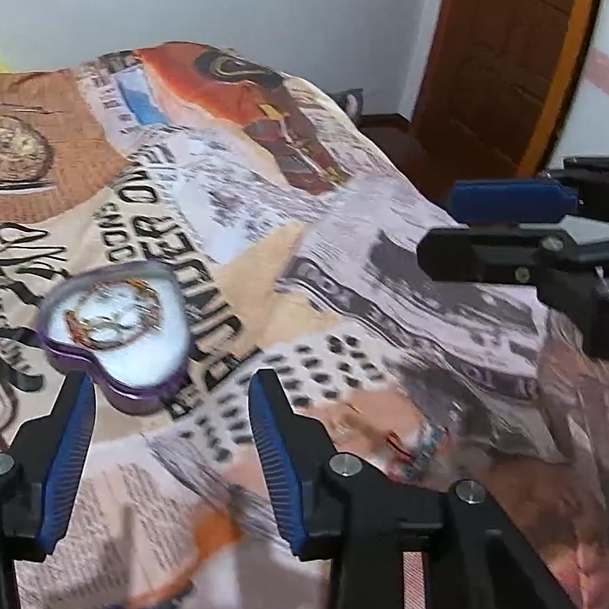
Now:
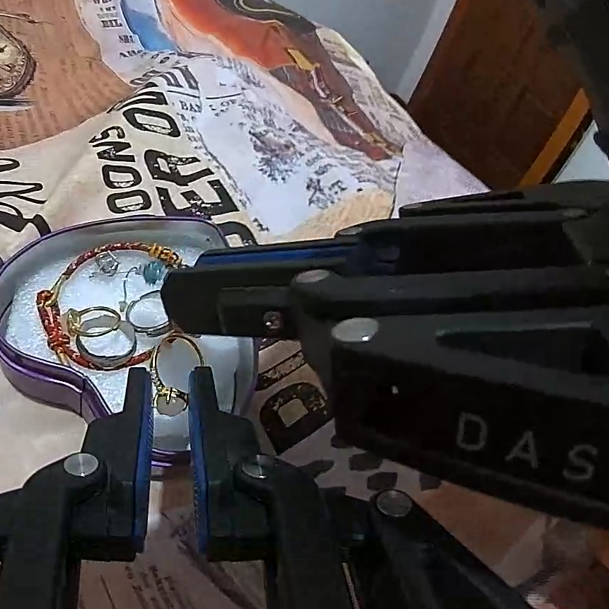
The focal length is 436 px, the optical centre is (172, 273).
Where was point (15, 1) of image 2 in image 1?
[29, 94]
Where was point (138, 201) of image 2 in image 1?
[127, 252]
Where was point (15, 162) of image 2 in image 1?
[45, 232]
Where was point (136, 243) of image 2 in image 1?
[122, 279]
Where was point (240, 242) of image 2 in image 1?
[194, 273]
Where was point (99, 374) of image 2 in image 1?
[101, 352]
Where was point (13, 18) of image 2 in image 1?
[31, 111]
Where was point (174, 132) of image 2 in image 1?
[154, 200]
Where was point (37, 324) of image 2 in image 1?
[65, 329]
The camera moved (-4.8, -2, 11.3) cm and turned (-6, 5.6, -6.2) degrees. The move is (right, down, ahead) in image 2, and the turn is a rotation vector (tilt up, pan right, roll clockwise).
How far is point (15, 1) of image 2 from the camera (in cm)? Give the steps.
In image 1: (29, 94)
Lens distortion: too large to triangulate
Depth: about 46.7 cm
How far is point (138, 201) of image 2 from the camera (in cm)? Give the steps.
In image 1: (127, 252)
Lens distortion: small
With the camera's turn undone = (127, 252) rotated by (6, -5.6, 6.2) degrees = (88, 198)
Parallax in x = 88 - 138 = -50 px
Pixels from centre = 88 - 172 = -84 px
Depth = (focal length * move right - pixels from centre * move ahead) / parallax = (436 * (-4.8) - (-84) * 11.3) / (-50) = (-2092.8 - (-949.2)) / (-50) = -1143.6 / (-50) = 22.9 cm
